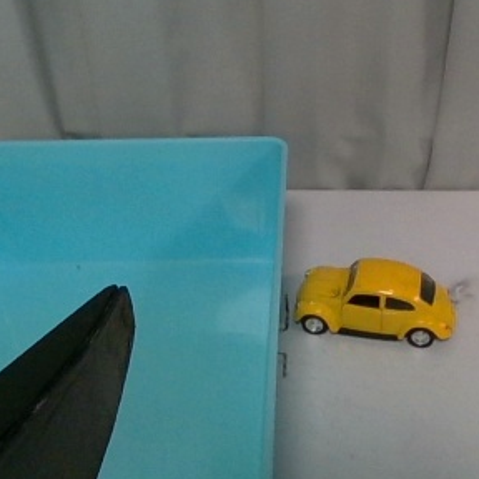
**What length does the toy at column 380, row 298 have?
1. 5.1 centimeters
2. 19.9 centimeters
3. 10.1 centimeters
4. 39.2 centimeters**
3.

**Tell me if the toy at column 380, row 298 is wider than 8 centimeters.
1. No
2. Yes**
1.

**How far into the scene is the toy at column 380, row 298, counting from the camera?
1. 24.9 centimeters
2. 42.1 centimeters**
2.

